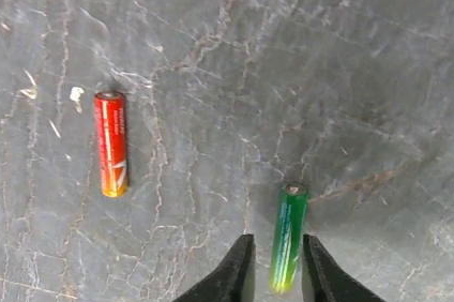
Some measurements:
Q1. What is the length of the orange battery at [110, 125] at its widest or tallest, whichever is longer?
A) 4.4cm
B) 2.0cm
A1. A

